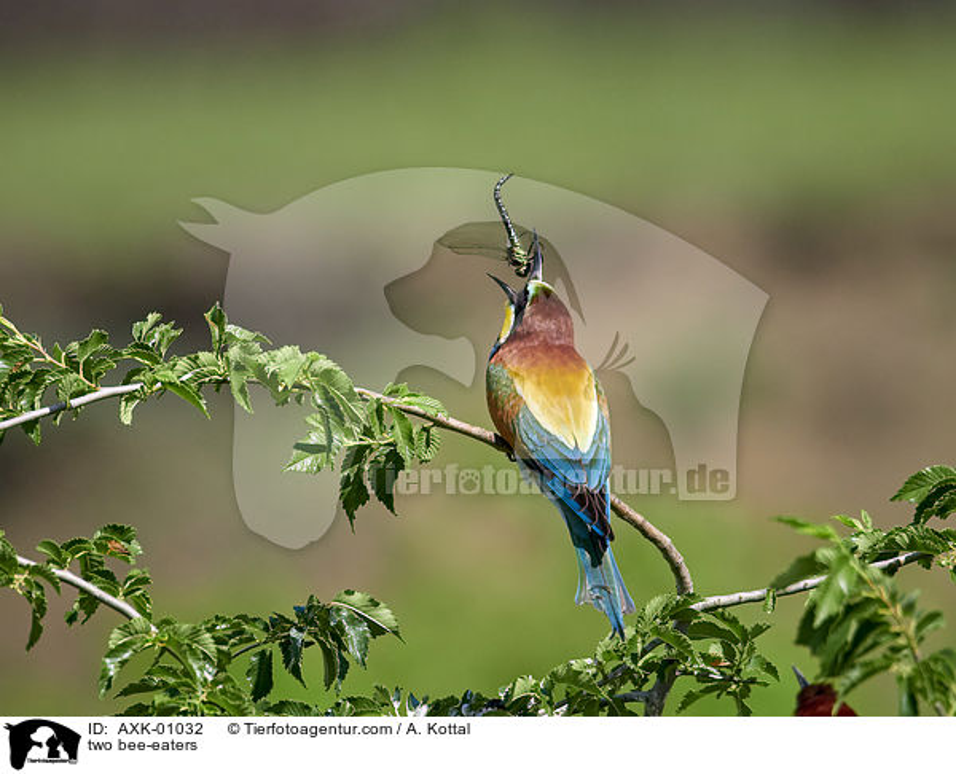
Input: Give an estimate of the overall length of the bee-eater bird seen at (x=560, y=430). (Unit: centimetres) Return JSON.
Output: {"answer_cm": 25.0}
Input: Please tell me the depth of the bee-eater bird seen at (x=560, y=430) as seen from the camera. (Unit: centimetres) Return JSON.
Output: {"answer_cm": 96.1}
